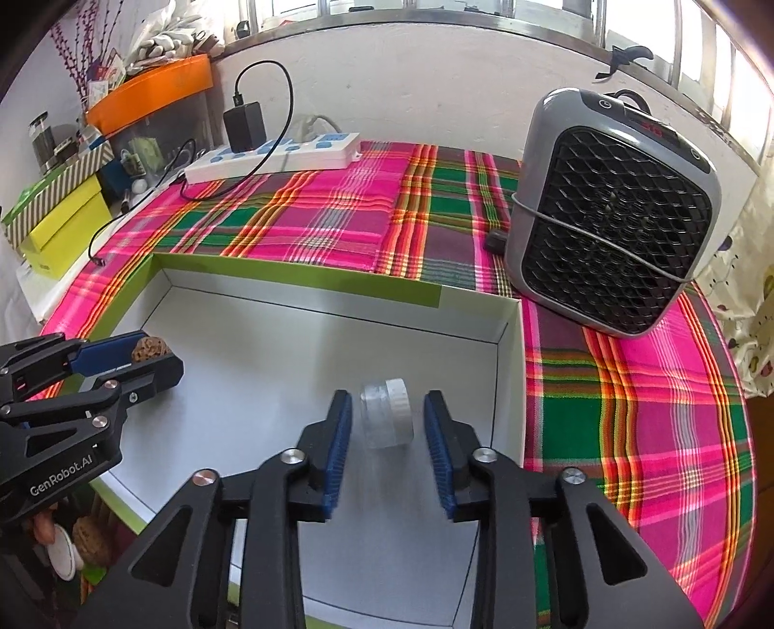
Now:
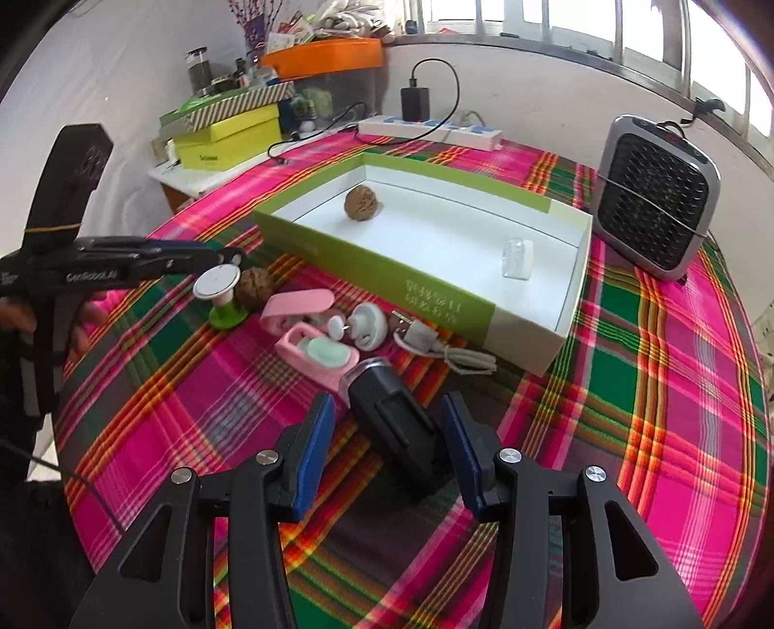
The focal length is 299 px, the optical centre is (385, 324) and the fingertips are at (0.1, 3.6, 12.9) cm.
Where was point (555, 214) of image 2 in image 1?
[450, 305]
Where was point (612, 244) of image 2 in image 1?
[548, 306]
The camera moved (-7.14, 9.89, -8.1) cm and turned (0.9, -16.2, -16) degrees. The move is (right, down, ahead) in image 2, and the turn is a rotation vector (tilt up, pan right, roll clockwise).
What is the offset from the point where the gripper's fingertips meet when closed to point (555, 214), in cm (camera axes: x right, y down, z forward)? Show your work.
Match in image 1: (450, 305)
Lens distortion: too large to triangulate
Depth: about 20.3 cm
Right of the camera: about 13.9 cm
Down from the camera: about -9.0 cm
From the fingertips = (right, down, depth) - fingertips = (13.9, -9.0, 20.3) - (0.1, 3.6, 12.9) = (13.8, -12.6, 7.4) cm
Would the fingertips close on that exact spot? no
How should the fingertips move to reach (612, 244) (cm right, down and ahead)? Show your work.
Match in image 1: (548, 306)
Lens distortion: too large to triangulate
Depth: about 20.9 cm
Right of the camera: about 21.0 cm
Down from the camera: about -7.4 cm
From the fingertips = (right, down, depth) - fingertips = (21.0, -7.4, 20.9) - (0.1, 3.6, 12.9) = (20.9, -11.0, 8.0) cm
Would the fingertips close on that exact spot? no
